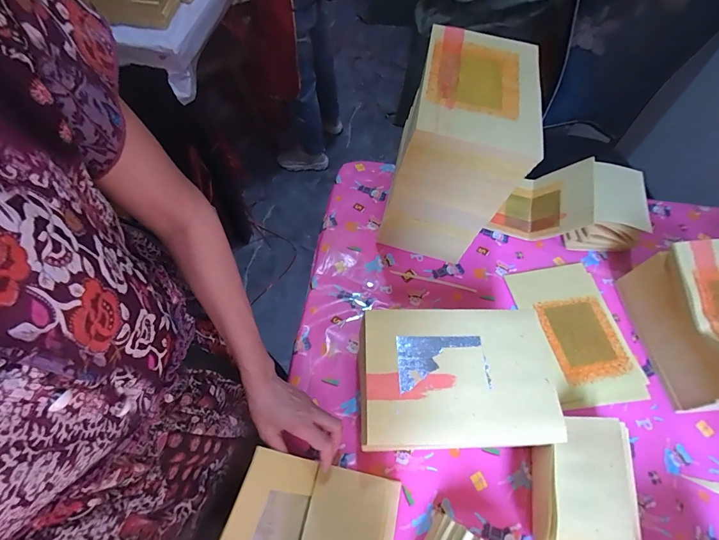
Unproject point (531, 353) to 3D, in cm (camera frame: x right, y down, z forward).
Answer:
(21.4, 10.4, 46.5)

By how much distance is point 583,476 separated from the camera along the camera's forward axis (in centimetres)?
48.3

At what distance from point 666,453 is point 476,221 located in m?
0.444

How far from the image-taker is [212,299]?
428 millimetres

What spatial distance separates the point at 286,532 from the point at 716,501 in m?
0.597

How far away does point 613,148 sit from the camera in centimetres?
134.1

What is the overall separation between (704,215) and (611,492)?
2.056ft

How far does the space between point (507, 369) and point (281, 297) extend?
111.2 cm

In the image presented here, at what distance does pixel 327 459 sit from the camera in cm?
47.2

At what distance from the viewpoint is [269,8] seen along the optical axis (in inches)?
49.74

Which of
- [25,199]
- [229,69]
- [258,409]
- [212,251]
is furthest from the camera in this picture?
[229,69]

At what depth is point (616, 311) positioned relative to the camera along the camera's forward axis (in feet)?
2.166

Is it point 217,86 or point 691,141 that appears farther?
point 217,86

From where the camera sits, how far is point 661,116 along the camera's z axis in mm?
1239

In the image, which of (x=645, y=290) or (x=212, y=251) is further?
(x=645, y=290)

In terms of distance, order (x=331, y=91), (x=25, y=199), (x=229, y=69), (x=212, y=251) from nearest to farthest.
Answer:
(x=25, y=199) < (x=212, y=251) < (x=229, y=69) < (x=331, y=91)

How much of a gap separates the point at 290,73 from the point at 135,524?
1478mm

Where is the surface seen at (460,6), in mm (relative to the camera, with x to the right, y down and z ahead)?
(387, -1014, 1430)

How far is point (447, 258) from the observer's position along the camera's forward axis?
2.265 ft

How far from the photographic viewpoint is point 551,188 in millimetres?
748

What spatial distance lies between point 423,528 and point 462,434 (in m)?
0.187

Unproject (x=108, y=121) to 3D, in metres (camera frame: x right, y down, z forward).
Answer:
(-0.175, -0.103, 0.259)

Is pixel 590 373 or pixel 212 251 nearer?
pixel 212 251
